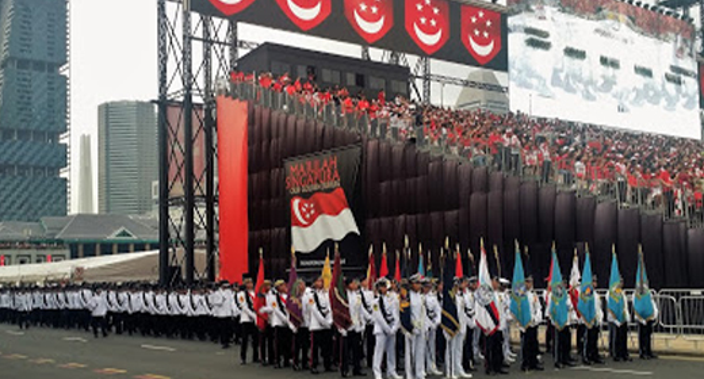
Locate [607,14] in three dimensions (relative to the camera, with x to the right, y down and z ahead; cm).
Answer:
(1416, -973, 5207)

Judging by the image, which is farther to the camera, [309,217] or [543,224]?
[309,217]

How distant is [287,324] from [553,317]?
503 cm

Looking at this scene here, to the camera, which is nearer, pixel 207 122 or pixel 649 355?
pixel 649 355

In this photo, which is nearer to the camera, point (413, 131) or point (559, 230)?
point (559, 230)

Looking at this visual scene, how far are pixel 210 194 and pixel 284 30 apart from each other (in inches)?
304

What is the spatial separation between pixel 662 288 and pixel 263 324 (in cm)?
1006

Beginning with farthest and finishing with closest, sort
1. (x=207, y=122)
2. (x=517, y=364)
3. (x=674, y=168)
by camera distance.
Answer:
(x=207, y=122) > (x=674, y=168) > (x=517, y=364)

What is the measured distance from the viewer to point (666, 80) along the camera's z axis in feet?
178

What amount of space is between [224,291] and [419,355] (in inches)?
450

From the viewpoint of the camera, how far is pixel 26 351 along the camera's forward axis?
23501 mm

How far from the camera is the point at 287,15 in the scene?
4030 centimetres

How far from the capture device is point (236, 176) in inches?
1498

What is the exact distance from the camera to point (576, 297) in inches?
703

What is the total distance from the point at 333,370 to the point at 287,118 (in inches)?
742

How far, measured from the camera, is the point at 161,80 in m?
38.3

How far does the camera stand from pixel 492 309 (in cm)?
1636

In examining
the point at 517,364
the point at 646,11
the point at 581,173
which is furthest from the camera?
the point at 646,11

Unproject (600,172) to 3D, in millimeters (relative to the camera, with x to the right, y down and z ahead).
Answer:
(6503, -443, 24604)

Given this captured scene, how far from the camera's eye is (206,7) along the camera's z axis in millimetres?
37694

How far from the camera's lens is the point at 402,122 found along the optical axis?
3063cm

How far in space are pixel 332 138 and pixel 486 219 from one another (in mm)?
7960

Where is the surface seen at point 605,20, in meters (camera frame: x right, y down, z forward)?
(14.04, -9.32, 51.92)
